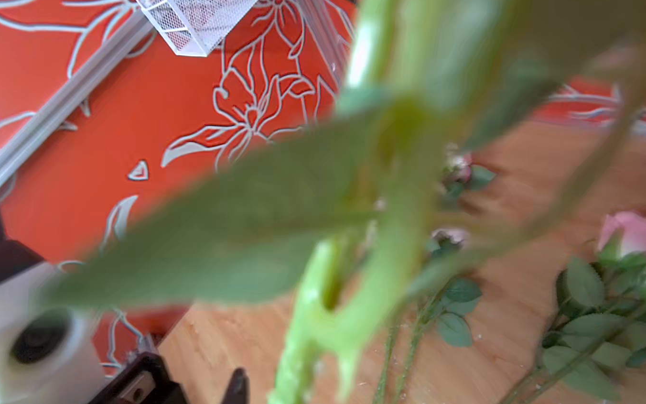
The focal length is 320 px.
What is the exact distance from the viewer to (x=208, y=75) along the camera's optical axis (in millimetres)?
598

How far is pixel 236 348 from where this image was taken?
0.555m

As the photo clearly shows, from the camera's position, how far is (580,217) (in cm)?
46.3

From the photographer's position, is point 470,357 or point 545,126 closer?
point 470,357

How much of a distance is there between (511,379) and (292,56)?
63.8 cm

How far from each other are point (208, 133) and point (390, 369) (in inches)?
19.87

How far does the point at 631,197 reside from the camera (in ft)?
1.499

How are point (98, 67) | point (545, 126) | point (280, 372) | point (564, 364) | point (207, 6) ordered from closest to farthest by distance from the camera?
point (280, 372) → point (564, 364) → point (207, 6) → point (98, 67) → point (545, 126)

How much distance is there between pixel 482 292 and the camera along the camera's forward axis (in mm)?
423

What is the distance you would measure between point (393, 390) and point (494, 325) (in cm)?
14.1

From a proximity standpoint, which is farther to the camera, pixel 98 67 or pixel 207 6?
pixel 98 67

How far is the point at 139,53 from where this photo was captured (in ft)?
1.656

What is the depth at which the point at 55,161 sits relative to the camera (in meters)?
0.464

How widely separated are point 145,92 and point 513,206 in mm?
610

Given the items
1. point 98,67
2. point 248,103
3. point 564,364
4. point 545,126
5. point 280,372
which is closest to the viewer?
point 280,372

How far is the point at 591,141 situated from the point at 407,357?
1.227ft

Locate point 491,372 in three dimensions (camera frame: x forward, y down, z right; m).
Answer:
(0.404, 0.178, 0.182)

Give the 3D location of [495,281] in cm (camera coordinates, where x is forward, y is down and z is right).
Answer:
(45.8, 9.4, 21.1)

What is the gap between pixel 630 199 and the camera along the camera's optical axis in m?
0.455

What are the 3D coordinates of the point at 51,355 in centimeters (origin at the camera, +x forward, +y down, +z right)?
(10.0, 5.3, -9.8)

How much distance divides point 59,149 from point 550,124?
30.78 inches

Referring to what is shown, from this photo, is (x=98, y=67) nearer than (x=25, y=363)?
No

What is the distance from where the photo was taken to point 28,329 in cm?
9.0
